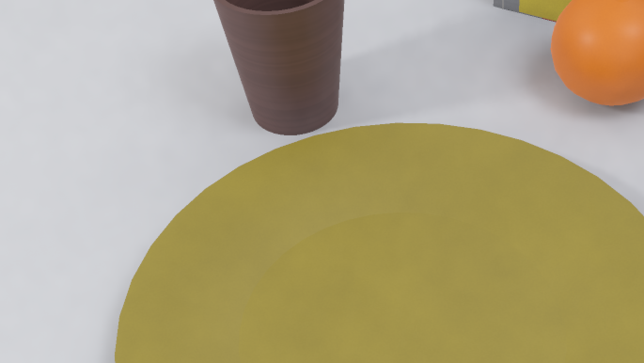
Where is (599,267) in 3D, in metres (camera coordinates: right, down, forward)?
(0.120, 0.037, 0.441)

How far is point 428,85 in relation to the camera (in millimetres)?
556

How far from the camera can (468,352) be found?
423 millimetres

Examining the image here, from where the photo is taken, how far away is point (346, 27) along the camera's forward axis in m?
0.60

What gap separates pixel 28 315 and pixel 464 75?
264mm

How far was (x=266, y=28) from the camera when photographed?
1.565 ft

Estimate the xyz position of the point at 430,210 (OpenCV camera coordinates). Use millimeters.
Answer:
(51, 14, 482)

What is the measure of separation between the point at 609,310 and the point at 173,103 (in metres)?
0.26

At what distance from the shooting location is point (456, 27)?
0.59 metres

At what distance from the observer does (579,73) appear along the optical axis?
19.87 inches

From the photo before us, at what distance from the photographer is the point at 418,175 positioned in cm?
49.1

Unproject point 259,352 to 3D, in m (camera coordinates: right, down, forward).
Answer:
(-0.027, 0.073, 0.431)

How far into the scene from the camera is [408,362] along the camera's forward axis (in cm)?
42.1

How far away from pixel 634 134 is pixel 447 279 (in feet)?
0.45

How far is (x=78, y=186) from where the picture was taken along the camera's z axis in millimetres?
522
